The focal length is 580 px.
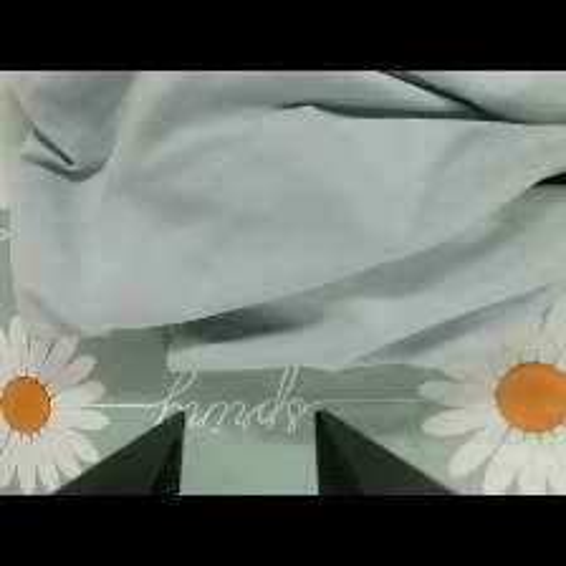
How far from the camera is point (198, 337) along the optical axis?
13.83 inches

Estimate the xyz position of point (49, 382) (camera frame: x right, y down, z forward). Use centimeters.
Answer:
(-13.1, 4.6, 38.7)

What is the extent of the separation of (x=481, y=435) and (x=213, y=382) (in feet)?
0.52

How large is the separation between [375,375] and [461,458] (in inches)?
2.61

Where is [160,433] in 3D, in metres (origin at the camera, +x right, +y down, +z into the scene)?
(-0.025, 0.035, 0.171)

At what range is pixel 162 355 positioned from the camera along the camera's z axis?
368 millimetres

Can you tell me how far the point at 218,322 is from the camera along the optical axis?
0.35 m

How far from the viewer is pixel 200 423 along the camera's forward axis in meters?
0.37

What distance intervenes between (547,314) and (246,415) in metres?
0.18

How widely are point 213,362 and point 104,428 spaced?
0.302 feet

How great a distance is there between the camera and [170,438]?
167mm

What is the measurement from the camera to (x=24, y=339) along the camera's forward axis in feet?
1.27

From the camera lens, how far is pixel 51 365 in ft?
1.26

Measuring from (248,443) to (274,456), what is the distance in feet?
0.06

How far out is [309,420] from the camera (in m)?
0.35

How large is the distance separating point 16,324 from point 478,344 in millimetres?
291

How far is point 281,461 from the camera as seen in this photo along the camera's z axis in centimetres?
35.4

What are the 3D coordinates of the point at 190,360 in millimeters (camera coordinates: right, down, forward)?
(-34, 28, 354)
